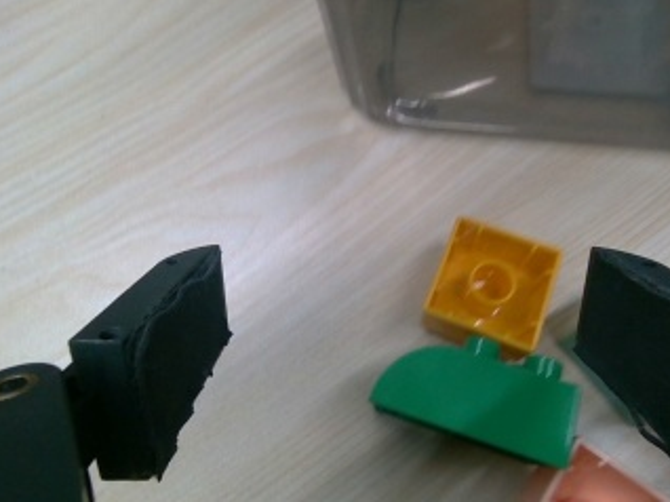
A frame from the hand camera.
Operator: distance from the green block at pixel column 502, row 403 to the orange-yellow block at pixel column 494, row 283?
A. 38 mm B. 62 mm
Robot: A
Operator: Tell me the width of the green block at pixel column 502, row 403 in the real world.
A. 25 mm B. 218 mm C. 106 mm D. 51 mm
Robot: A
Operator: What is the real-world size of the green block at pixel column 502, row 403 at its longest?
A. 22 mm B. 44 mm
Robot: B
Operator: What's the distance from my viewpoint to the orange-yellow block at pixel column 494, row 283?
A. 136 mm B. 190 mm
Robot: A
